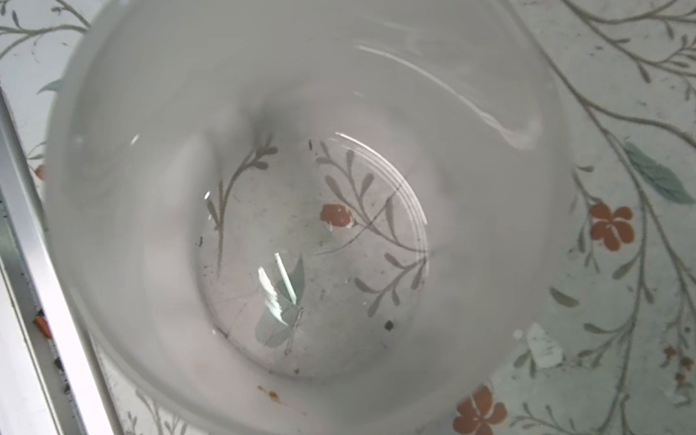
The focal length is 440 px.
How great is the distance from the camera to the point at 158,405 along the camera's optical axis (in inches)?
5.51

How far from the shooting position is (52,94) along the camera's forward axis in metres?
0.153

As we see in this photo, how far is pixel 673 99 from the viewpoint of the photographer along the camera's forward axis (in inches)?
6.30

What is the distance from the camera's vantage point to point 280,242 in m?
0.150

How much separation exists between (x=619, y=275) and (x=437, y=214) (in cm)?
6.3

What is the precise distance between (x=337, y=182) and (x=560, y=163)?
0.245 ft

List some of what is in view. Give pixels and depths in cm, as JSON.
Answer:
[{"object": "frosted white jug", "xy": [309, 175], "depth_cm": 15.3}]

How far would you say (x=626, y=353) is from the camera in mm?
150

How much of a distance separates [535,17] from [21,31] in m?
0.184

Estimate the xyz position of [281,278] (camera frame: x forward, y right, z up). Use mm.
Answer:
(148, -24, -20)

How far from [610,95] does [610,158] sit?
0.066ft

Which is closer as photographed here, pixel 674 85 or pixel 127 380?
pixel 127 380

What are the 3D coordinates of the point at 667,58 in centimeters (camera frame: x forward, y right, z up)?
(16.2, 10.7, 4.9)

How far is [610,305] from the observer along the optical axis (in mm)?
151

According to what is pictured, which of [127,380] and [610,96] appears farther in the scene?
[610,96]

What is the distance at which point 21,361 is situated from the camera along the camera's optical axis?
143mm

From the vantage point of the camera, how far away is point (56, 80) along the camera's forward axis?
0.506 feet
